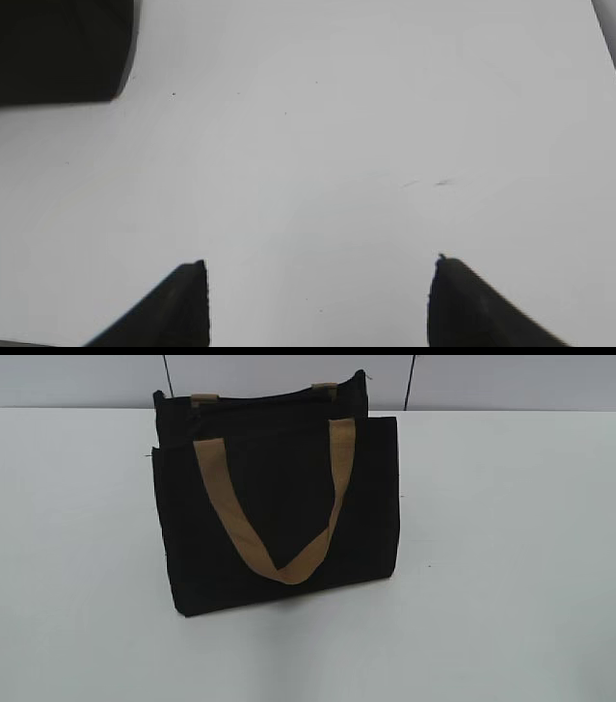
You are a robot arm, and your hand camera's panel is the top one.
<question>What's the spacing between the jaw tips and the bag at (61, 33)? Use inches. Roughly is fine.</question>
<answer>14 in from the fingertips.</answer>
